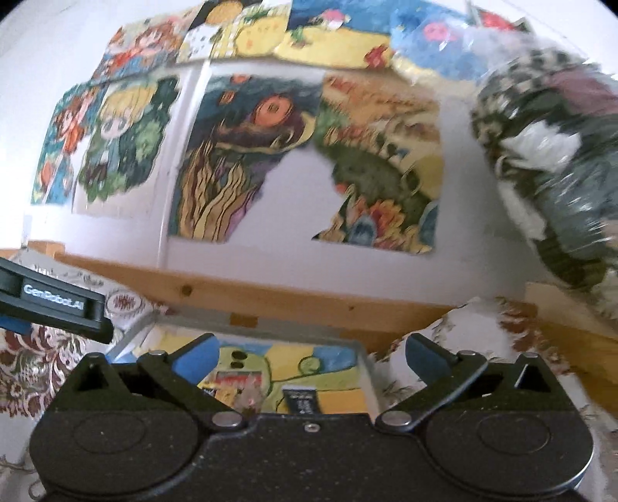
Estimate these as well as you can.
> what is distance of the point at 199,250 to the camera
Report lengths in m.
0.537 m
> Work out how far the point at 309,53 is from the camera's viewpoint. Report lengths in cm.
51.6 cm
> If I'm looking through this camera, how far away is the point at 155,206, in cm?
53.1 cm
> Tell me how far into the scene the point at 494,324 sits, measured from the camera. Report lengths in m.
0.315 m
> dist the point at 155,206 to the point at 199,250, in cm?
14.2 cm
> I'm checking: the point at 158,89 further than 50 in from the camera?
no
